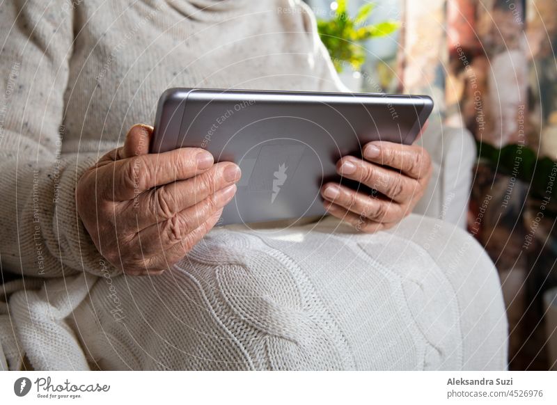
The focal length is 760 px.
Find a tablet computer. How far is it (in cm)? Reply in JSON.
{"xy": [282, 140], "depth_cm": 63.5}
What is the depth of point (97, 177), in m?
0.589
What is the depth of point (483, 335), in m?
0.726
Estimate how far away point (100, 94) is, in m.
0.744
